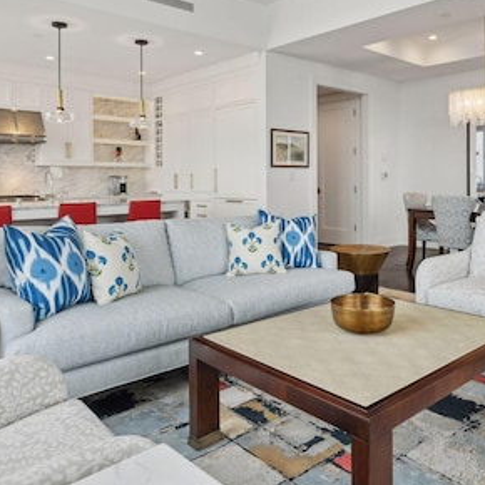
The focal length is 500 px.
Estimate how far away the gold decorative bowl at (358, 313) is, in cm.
210.4
